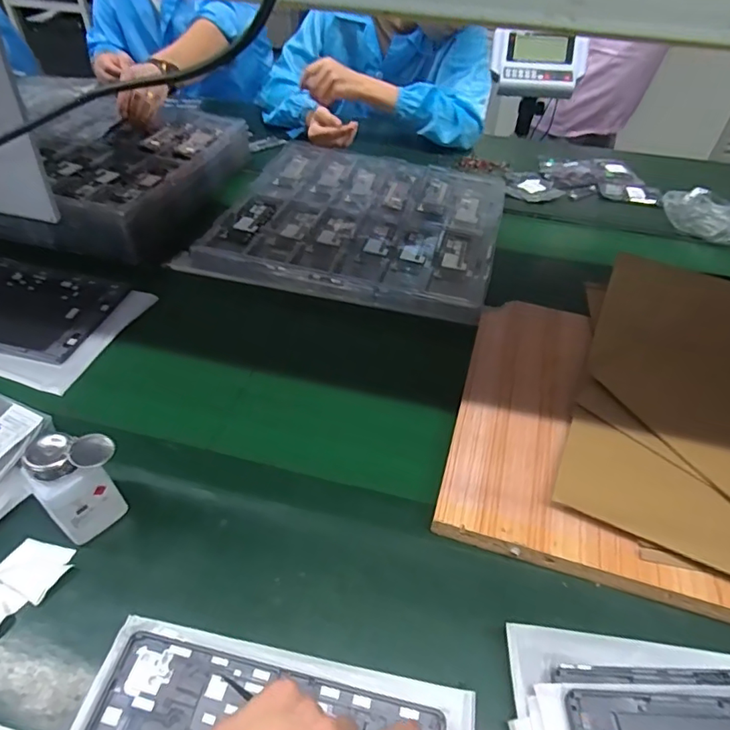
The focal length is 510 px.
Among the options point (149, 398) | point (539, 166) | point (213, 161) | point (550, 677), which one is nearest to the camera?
point (550, 677)

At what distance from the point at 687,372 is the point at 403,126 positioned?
777mm

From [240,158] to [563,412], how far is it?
2.598 ft

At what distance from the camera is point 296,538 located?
48.3 cm

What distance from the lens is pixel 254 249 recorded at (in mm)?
779

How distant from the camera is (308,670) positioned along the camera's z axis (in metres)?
0.401

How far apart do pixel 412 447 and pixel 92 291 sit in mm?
505

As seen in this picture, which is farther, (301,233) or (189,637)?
(301,233)

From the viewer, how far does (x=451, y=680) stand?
404mm

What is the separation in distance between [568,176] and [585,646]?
929 millimetres

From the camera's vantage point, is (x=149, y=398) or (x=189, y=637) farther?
(x=149, y=398)

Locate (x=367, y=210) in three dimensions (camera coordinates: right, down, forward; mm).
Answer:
(4, -268, 883)

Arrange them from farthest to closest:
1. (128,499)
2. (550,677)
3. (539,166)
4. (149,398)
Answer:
(539,166)
(149,398)
(128,499)
(550,677)

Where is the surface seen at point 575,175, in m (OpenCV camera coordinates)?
(0.441, -0.396, 1.063)

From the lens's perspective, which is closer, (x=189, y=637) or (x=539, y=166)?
(x=189, y=637)

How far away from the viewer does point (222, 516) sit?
49.2 centimetres

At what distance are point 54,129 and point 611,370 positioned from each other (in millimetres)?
1043

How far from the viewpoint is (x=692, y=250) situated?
899 millimetres

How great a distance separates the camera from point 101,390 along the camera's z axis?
61.2cm

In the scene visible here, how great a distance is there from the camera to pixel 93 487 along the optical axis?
0.441 m

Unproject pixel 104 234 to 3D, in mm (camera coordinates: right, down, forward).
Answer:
(-377, -188, 735)

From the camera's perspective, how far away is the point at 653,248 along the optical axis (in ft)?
3.043

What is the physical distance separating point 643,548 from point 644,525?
0.084 ft
